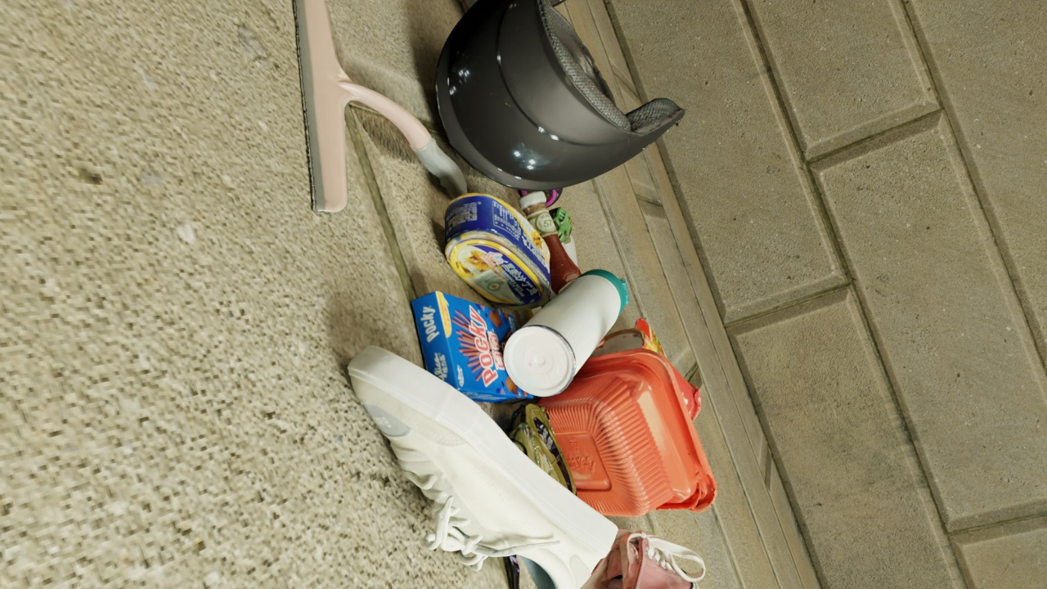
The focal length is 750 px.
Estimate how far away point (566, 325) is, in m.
0.720
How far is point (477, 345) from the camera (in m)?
0.651
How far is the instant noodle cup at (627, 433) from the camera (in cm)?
72.6
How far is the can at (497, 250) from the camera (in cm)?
73.1
